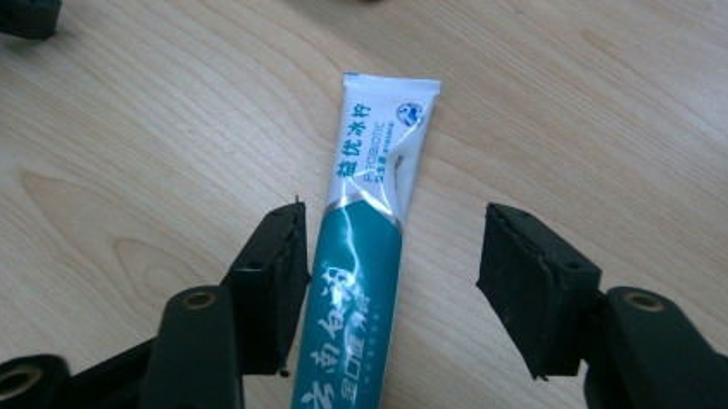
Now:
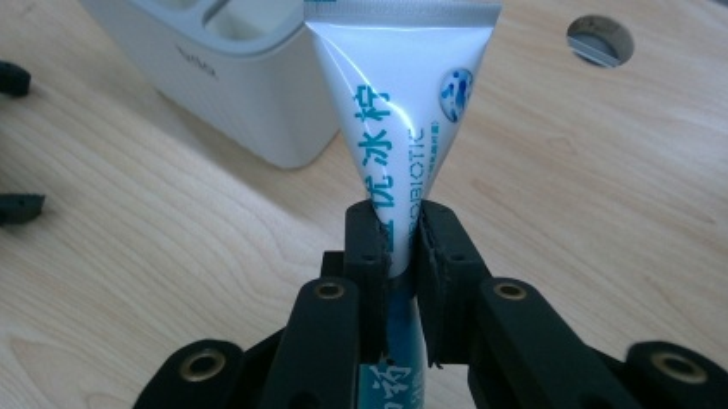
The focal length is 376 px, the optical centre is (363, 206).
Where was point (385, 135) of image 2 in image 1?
moved
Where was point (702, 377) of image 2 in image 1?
on the gripper
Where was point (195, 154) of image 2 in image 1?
out of view
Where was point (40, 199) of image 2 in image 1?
[56, 1]
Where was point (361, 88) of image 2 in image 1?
moved
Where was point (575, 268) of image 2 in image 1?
[709, 136]
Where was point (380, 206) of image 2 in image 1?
moved
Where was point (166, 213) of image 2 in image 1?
[210, 43]
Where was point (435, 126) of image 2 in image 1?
moved
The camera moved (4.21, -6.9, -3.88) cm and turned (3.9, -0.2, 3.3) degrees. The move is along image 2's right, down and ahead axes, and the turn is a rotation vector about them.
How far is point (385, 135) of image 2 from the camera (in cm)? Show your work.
In image 1: it moved, so can't triangulate
Depth ~ 8.2 cm
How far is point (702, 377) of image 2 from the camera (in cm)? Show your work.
In image 1: it moves with the camera, so can't triangulate
Depth ~ 5.3 cm
